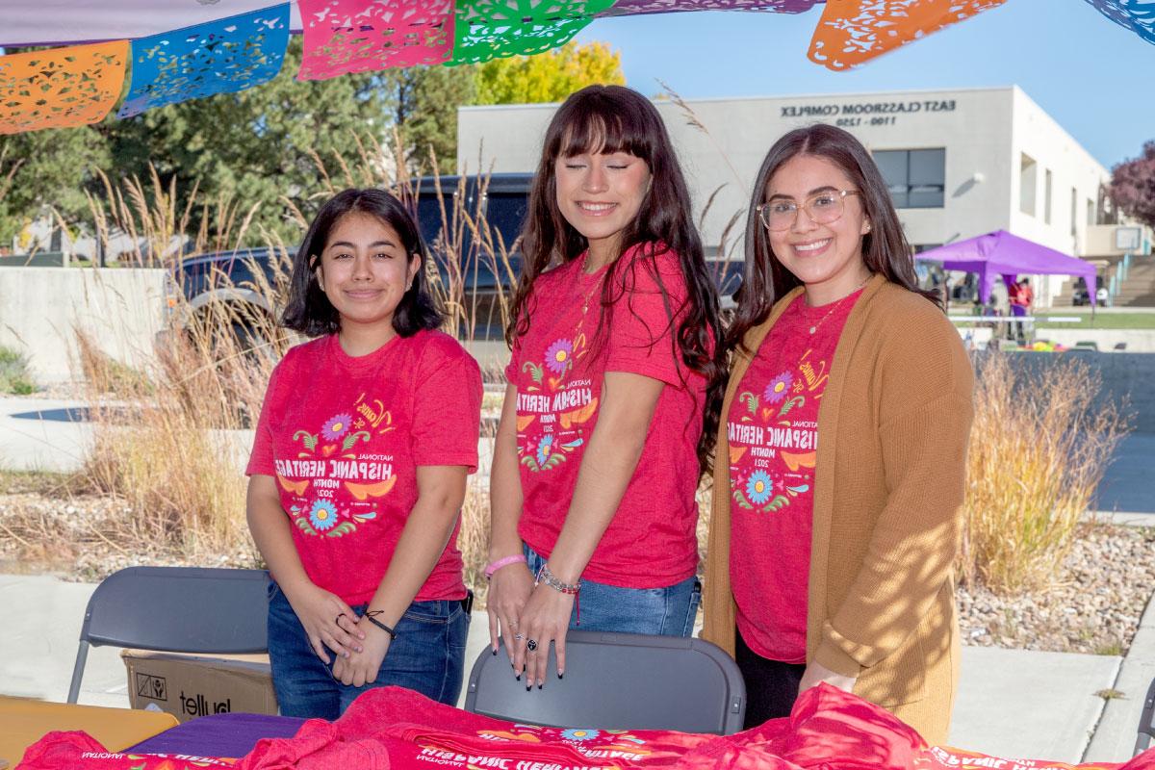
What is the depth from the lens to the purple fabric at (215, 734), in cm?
185.7
